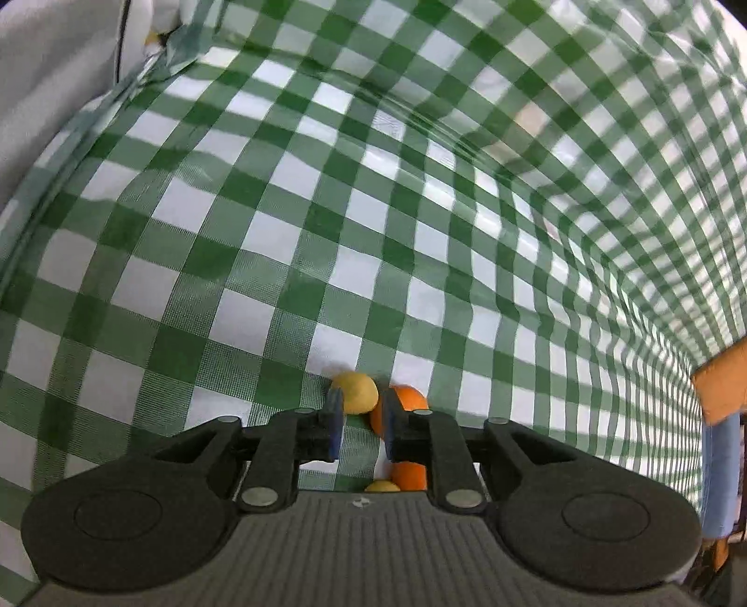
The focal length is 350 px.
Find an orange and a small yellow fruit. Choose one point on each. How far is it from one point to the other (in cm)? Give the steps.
Orange: pixel (411, 477), depth: about 19.8 cm
Small yellow fruit: pixel (359, 388), depth: about 19.8 cm
Offset in the image plane: about 6.7 cm
Depth offset = 19.8 - 19.8 = 0.0 cm
Distance = sqrt(offset in the image plane^2 + depth offset^2) = sqrt(6.7^2 + 0.0^2) = 6.7 cm
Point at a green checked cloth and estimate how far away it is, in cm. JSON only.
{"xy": [486, 205], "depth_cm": 33.3}
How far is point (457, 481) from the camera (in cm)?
6.5
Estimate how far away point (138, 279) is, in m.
0.164
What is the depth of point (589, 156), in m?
0.314
